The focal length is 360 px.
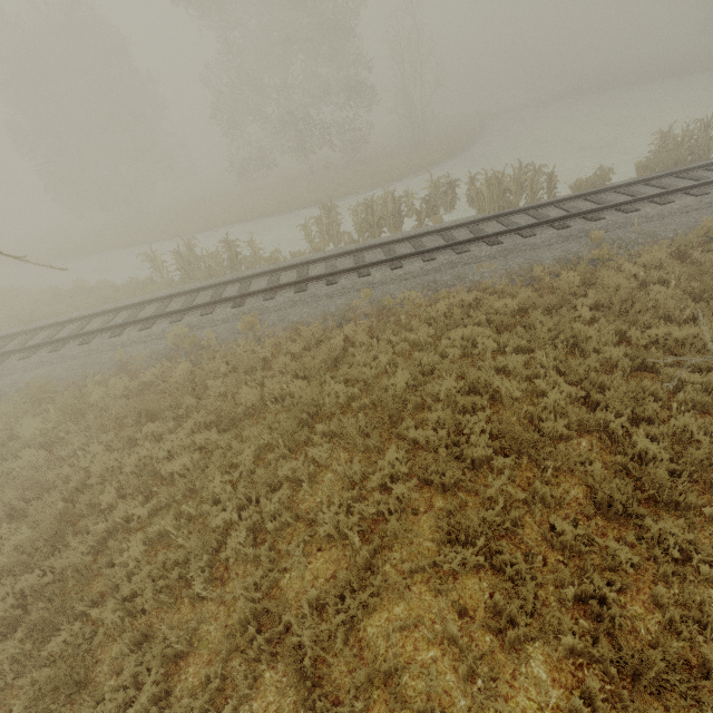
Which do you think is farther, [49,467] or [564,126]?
[564,126]

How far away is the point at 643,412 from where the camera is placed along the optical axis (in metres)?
5.54

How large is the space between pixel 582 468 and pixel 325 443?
397cm

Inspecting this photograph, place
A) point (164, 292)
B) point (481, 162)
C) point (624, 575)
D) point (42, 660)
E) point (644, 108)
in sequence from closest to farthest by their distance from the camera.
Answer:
point (624, 575) → point (42, 660) → point (164, 292) → point (481, 162) → point (644, 108)

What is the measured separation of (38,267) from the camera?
1057 inches

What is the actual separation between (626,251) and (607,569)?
27.4ft

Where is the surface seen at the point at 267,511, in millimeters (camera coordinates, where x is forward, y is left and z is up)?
(5441, 1352, -2372)

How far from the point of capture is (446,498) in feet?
17.3

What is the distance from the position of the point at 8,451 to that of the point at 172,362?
3.84 metres

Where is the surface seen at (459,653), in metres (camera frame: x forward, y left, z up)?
(3.84, -1.11, -3.20)

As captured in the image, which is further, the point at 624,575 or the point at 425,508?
the point at 425,508

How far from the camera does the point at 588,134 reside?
24.2 metres

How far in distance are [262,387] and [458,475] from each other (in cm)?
510

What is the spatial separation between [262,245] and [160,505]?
15597 mm

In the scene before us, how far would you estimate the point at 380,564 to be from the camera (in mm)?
4562

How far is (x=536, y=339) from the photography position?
273 inches

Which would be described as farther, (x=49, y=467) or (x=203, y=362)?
(x=203, y=362)

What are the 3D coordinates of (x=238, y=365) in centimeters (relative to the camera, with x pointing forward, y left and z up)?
(896, 295, -24)

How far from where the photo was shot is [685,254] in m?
8.78

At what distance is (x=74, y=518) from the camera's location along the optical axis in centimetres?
601

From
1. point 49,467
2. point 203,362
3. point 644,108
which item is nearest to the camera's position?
point 49,467

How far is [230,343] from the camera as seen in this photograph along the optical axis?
9.66 metres
